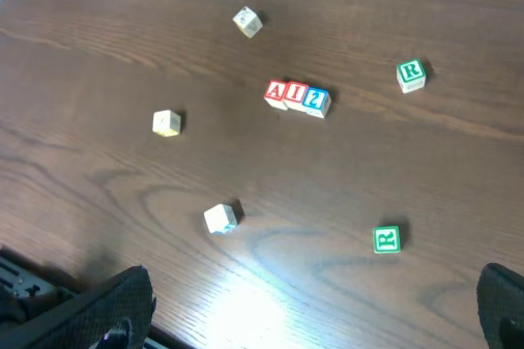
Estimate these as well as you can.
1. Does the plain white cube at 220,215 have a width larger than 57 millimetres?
No.
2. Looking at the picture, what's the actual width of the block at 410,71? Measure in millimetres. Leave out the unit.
35
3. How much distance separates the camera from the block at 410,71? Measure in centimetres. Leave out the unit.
44.1
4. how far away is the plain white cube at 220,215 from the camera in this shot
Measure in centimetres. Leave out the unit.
45.9
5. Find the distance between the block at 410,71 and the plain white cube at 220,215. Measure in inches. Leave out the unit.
12.6
